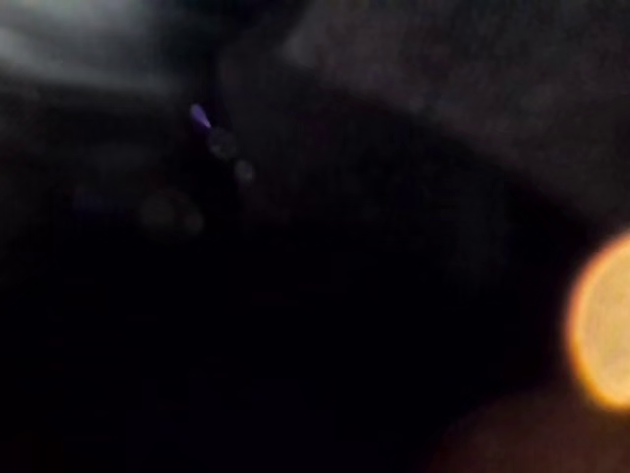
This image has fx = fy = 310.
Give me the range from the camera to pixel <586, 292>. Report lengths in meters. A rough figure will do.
The range from the camera to pixel <586, 292> is 0.06 meters.
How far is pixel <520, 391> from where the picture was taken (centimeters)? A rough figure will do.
In camera coordinates, pixel <520, 391> has a depth of 6 centimeters.
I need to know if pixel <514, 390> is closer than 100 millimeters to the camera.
Yes.
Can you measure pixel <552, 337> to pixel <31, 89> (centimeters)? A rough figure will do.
The direct distance between pixel <552, 337> and pixel <31, 89> works out to 13 centimeters.
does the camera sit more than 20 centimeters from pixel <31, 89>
No.
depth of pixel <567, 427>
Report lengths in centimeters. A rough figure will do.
Relative to the camera, pixel <567, 427> sits at a depth of 5 centimeters.
